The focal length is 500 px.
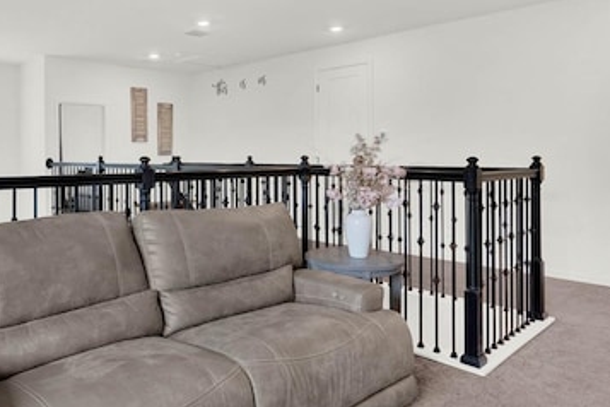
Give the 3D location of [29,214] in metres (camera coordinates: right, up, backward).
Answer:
(-4.43, -0.19, -7.53)

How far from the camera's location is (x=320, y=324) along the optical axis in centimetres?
234

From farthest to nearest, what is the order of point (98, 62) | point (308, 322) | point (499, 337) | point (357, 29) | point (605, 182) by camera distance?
point (98, 62), point (357, 29), point (605, 182), point (499, 337), point (308, 322)

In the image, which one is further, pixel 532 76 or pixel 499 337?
pixel 532 76

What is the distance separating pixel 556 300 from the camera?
4789 mm

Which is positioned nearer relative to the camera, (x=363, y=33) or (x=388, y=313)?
(x=388, y=313)

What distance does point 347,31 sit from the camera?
6308mm

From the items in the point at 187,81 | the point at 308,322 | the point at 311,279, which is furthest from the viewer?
the point at 187,81

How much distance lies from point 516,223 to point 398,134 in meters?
2.64

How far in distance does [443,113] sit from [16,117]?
6361 millimetres

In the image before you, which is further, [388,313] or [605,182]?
[605,182]

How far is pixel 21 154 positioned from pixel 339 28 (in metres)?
5.37

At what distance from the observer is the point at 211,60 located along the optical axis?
7.82m

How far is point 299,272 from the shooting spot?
2895mm

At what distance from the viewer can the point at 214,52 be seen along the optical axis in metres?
7.20

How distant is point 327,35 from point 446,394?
481 cm

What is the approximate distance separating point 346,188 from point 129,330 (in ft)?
5.41

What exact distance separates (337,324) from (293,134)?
5507 millimetres

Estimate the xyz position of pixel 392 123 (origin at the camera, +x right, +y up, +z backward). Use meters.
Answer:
(1.06, 1.03, -6.55)

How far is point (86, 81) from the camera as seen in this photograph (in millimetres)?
7365

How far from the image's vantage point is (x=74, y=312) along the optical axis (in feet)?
6.49

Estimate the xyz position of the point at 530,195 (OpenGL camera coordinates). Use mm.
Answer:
(1676, 84, -4159)

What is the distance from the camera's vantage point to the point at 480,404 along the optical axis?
276 cm
